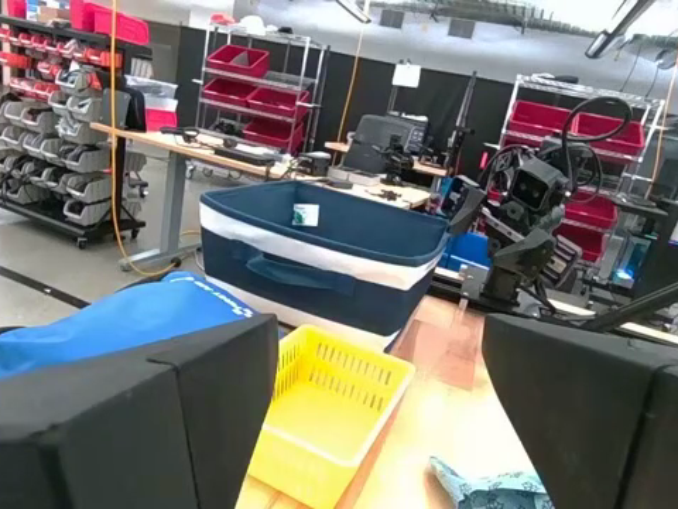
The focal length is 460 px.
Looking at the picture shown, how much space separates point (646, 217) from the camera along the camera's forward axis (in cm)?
328.8

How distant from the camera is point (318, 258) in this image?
1.574 ft

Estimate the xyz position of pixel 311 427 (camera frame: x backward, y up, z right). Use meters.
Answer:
(-0.386, -0.147, -0.023)

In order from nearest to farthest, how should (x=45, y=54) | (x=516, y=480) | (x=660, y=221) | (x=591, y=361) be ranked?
1. (x=591, y=361)
2. (x=516, y=480)
3. (x=45, y=54)
4. (x=660, y=221)

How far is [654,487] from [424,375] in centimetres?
47.0

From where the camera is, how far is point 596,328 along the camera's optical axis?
0.703 m

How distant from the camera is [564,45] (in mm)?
4244

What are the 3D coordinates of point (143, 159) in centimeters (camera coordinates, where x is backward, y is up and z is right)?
(-310.3, 64.5, -132.3)

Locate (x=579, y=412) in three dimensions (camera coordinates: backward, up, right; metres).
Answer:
(-0.072, -0.025, 0.039)

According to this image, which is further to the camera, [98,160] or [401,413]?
[98,160]

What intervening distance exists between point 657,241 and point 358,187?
240.3 centimetres

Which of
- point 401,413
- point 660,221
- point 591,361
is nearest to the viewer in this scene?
point 591,361

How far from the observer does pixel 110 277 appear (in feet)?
8.126

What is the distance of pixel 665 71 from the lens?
4029mm

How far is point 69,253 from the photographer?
2.646 m

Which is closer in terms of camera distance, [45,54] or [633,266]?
[45,54]

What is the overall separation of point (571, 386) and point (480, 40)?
5.007 metres

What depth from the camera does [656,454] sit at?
0.060 metres

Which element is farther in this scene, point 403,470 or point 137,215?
point 137,215

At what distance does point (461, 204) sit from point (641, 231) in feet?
11.447

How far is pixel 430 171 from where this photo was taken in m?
3.591

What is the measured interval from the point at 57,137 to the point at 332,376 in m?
2.899

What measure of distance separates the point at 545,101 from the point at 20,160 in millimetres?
3862
